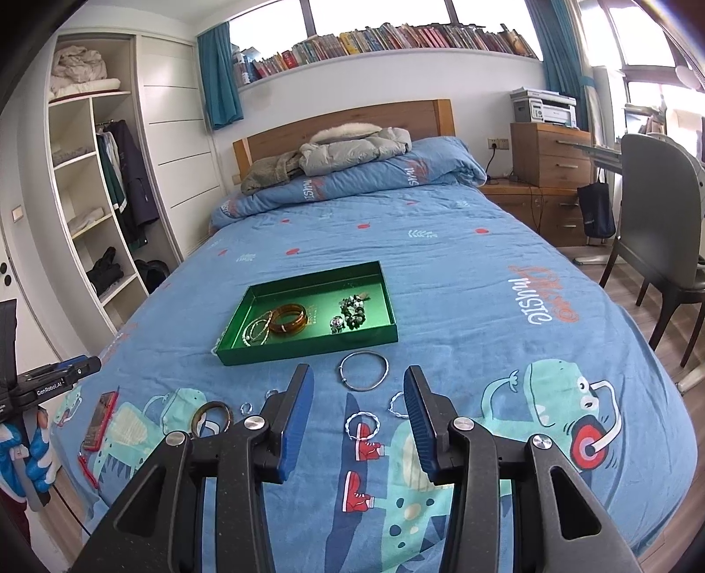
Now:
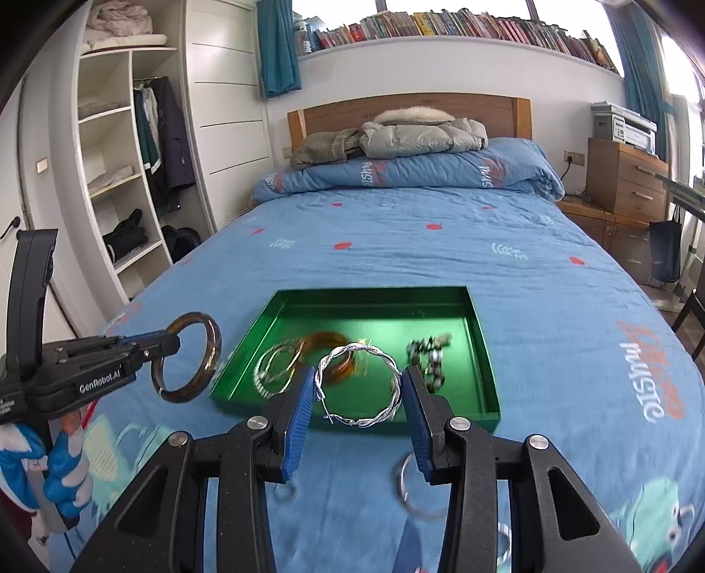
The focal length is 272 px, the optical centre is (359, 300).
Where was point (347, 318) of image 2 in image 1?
[300, 296]
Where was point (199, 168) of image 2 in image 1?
[161, 203]
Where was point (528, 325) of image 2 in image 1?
[427, 279]
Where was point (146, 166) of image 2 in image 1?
[115, 207]
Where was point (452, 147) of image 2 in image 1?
[379, 156]
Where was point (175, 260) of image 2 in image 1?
[152, 289]
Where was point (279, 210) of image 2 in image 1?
[237, 232]
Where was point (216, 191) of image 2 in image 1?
[178, 223]
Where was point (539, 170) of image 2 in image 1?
[459, 162]
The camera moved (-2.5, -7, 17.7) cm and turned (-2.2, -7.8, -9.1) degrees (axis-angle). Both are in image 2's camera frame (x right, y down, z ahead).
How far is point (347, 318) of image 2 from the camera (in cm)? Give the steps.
In image 1: (300, 296)
Lens distortion: small
With the camera's turn undone = (300, 296) rotated by (2.2, 7.8, 9.1) degrees = (340, 280)
Shift in y = 280 − 318 = -38 px
Pixels from centre = 280 − 300 = -20 px
Depth = (focal length × move down − pixels from centre × move ahead) / shift = (272 × (-7) − (-20) × 17.7) / (-38) = (-1904 − (-354)) / (-38) = -1550 / (-38) = 40.8 cm
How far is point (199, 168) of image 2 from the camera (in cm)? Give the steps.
In image 1: (161, 203)
Lens distortion: too large to triangulate
Estimated depth ≈ 117.8 cm
